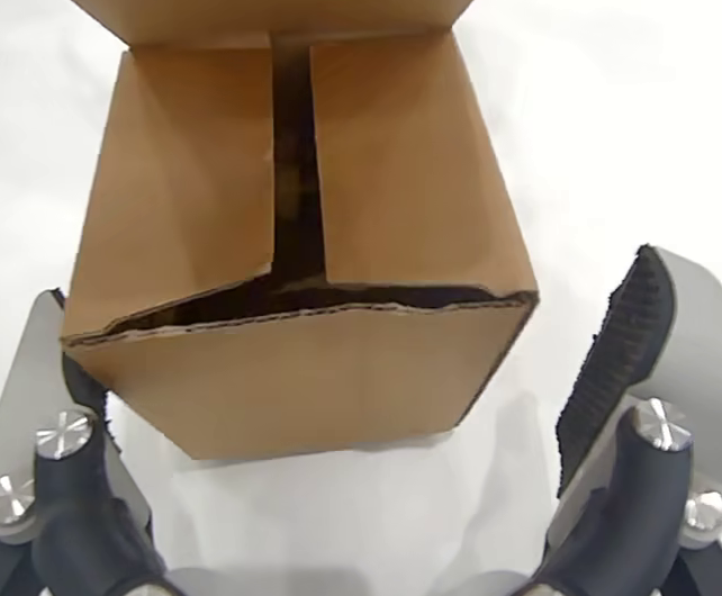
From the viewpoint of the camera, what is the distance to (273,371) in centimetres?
10.6

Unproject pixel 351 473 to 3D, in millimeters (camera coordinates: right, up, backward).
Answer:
(-4, -52, -163)

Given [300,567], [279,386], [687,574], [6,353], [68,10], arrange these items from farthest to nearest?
[68,10] > [6,353] > [300,567] > [279,386] > [687,574]

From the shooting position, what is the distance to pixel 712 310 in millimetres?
84

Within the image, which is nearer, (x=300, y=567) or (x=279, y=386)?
(x=279, y=386)

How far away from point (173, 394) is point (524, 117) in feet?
0.60

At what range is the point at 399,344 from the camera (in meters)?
0.10

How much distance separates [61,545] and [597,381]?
85 millimetres

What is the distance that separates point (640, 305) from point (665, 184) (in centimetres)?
14.6

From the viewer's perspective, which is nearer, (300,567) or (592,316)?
(300,567)

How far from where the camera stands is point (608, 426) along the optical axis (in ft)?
0.27

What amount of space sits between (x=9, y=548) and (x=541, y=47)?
26.2 centimetres

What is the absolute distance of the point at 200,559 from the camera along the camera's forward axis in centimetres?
15.3

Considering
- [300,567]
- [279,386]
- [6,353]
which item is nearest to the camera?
[279,386]

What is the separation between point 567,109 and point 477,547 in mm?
177

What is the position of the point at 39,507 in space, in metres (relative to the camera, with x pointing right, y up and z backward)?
(-0.045, -0.029, -0.075)

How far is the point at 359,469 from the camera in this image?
16.3 cm

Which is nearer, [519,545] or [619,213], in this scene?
[519,545]

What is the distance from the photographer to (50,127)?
22.2 centimetres

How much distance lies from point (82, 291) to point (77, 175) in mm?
147

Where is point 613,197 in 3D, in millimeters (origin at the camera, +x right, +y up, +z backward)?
(98, 39, -205)

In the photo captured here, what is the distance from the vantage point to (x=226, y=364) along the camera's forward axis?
0.10m

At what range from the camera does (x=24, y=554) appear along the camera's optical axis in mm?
79
